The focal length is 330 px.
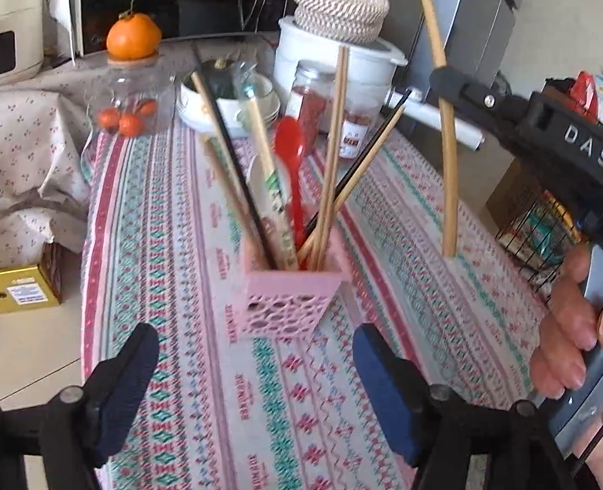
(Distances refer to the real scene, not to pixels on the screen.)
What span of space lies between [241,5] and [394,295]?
60.9 cm

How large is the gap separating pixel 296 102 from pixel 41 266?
1.707 ft

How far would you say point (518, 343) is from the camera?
343 millimetres

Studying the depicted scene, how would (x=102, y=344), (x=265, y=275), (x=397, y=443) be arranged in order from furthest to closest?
(x=102, y=344)
(x=265, y=275)
(x=397, y=443)

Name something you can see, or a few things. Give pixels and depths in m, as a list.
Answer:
- pink perforated holder (287, 301): 0.245 m
- red spoon (293, 162): 0.249 m
- table (401, 241): 0.427 m

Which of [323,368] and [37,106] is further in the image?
[37,106]

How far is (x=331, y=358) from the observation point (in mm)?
288

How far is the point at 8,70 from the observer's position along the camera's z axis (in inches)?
12.05

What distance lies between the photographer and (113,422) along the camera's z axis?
0.207 ft

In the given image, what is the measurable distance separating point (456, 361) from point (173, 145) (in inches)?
18.77

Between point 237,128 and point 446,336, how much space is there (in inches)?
15.81

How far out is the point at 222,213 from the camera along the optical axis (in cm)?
37.8

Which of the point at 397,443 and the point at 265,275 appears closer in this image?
the point at 397,443

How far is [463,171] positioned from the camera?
53.47 inches

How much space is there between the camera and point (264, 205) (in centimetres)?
25.3

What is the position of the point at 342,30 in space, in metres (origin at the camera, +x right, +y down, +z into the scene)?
(0.074, -0.328, 0.420)

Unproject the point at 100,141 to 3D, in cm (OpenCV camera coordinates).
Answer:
(-31.2, -16.8, 42.3)

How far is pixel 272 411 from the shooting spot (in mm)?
240
